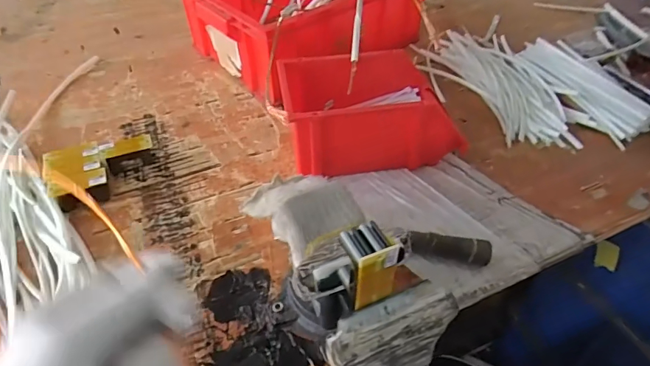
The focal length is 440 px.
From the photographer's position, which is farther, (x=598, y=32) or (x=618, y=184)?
(x=598, y=32)

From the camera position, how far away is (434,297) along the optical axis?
34.6 cm

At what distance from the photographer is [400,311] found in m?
0.34

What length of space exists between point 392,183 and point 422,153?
0.06 metres

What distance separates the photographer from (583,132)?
72.8cm

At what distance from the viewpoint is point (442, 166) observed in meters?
0.65

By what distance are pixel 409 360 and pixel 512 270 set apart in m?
0.24

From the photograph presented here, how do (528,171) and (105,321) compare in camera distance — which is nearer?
(105,321)

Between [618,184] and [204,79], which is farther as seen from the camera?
[204,79]

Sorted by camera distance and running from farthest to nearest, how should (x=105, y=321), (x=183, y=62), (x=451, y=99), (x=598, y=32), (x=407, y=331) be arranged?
(x=598, y=32), (x=183, y=62), (x=451, y=99), (x=407, y=331), (x=105, y=321)

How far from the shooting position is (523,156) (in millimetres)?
692

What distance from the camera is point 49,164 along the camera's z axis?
1.975ft

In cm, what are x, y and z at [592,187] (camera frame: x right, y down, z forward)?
(38.5, 0.7, 63.3)

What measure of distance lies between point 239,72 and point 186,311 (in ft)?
2.09

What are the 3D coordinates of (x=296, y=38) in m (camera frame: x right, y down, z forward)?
(-0.048, -0.244, 0.743)

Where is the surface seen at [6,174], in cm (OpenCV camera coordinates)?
(-44.0, -1.2, 60.8)

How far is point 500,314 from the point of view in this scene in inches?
48.15

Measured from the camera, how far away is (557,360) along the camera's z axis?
98.0 cm

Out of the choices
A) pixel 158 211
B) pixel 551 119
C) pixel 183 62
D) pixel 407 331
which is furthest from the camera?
pixel 183 62

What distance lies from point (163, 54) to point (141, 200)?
44.5cm

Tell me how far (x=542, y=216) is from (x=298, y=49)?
46.8cm

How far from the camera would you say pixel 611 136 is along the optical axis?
71.6 centimetres

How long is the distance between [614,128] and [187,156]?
688 millimetres
